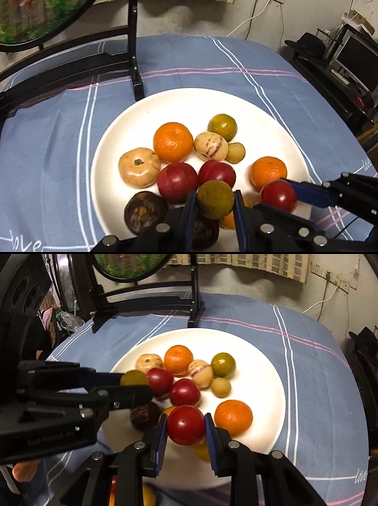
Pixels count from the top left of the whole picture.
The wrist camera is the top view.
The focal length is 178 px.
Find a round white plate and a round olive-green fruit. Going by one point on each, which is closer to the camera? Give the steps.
Round white plate: pixel (180, 102), depth ~ 24.3 cm
Round olive-green fruit: pixel (215, 200), depth ~ 10.8 cm
Comparison: 10.8 < 24.3
Closer: round olive-green fruit
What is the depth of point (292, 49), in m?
1.094
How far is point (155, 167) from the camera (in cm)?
16.8
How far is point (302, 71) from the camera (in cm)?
94.4
